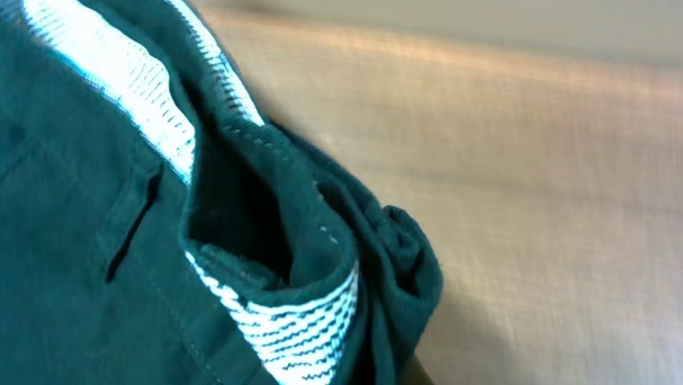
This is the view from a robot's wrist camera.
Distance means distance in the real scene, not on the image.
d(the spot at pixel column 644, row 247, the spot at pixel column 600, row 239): 2.0 centimeters
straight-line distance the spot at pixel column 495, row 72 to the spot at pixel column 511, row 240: 10.8 centimeters
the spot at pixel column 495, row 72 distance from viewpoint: 22.3 centimeters
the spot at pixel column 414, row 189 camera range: 19.3 centimeters
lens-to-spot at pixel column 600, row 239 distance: 17.4 centimeters
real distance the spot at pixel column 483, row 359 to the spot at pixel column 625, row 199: 11.1 centimeters
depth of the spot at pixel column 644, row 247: 17.1 centimeters
